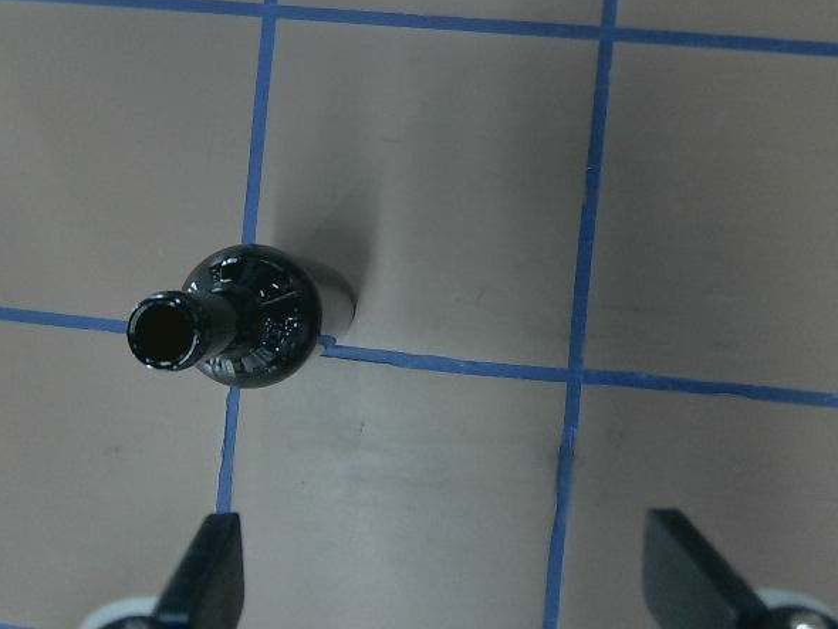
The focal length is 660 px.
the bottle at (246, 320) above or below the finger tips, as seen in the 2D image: above
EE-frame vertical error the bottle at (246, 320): up 1.3 inches
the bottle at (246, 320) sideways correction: left 2.9 inches
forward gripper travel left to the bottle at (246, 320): 4.9 inches
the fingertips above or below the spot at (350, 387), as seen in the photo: below
